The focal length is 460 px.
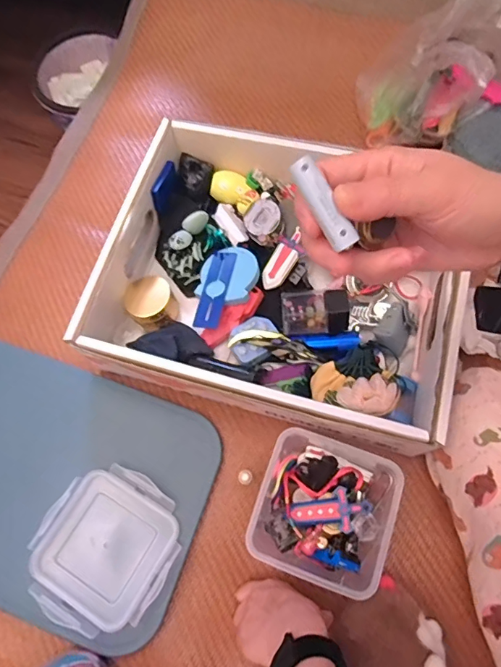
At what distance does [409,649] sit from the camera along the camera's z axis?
0.399m

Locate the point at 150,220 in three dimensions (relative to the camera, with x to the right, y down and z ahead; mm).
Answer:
(-128, -145, 593)

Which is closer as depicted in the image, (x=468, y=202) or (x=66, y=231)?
(x=468, y=202)

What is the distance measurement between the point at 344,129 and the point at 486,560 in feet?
1.876

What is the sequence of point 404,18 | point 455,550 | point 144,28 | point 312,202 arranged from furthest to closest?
point 144,28 > point 404,18 > point 455,550 > point 312,202

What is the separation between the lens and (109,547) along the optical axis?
0.495m

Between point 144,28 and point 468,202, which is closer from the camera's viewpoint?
point 468,202

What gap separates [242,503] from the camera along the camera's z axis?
51.8 centimetres

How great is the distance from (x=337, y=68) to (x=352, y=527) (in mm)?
649

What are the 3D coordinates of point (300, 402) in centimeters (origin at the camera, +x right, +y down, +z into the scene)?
(4.9, 6.7, 44.8)

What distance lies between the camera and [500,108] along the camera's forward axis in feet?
1.735

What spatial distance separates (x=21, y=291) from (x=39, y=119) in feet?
3.183

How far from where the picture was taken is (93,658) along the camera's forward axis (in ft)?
1.494

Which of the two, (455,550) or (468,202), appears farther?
(455,550)

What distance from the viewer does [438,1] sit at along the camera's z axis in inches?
26.20

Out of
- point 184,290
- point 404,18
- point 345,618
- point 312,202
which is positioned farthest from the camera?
point 404,18

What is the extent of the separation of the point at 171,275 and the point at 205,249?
0.194ft

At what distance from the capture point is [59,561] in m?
0.492

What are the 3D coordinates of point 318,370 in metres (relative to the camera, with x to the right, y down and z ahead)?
(0.076, 0.041, 0.519)

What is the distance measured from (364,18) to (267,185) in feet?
1.093

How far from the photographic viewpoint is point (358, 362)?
50.0 centimetres

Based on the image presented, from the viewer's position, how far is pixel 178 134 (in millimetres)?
590

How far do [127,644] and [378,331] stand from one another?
0.417 m
